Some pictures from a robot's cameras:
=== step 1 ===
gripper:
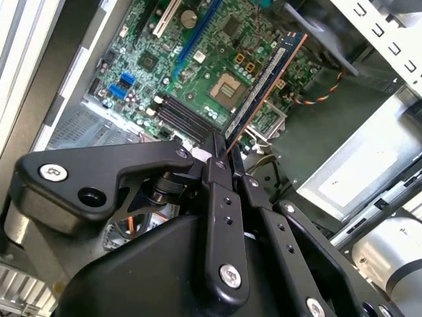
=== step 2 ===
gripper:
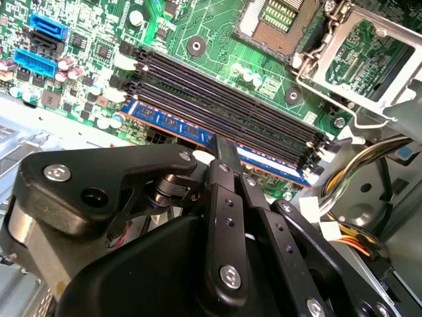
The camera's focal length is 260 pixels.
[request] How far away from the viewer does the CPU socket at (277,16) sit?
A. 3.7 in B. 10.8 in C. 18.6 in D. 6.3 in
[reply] D
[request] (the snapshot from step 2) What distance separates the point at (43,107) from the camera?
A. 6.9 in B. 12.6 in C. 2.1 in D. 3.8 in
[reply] A
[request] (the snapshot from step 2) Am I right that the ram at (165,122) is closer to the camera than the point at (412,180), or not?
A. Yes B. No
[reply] A
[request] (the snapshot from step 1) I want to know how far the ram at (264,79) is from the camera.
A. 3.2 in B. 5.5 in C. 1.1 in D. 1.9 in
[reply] B
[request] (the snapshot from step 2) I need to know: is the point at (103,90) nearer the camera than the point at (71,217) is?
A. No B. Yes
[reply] A
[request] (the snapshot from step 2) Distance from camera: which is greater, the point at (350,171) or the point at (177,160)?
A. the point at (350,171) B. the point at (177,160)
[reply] A
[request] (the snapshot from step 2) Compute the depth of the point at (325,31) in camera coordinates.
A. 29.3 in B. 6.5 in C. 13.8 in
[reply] B
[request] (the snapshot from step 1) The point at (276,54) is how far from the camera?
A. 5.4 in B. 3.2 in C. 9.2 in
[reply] A
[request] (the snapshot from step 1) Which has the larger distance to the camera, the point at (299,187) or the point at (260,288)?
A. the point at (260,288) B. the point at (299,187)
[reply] B
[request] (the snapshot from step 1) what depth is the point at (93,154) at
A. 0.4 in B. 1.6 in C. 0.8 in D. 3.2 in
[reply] D
